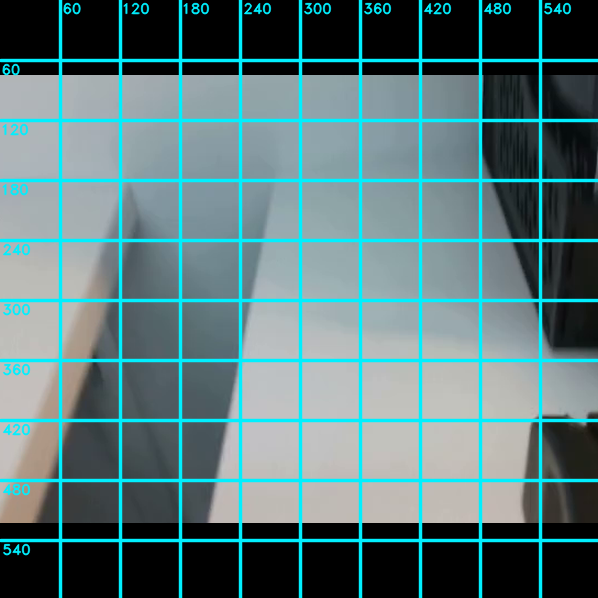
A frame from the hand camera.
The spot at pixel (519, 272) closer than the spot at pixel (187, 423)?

yes

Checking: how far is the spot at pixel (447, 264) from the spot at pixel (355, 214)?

3.9 in

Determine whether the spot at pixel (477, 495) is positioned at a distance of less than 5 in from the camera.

no

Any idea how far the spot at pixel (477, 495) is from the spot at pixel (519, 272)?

7.3 in

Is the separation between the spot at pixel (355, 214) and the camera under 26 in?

yes

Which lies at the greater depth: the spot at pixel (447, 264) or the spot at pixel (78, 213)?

the spot at pixel (78, 213)

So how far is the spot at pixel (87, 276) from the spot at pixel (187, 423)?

13.6 in

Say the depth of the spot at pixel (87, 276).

18.9 in

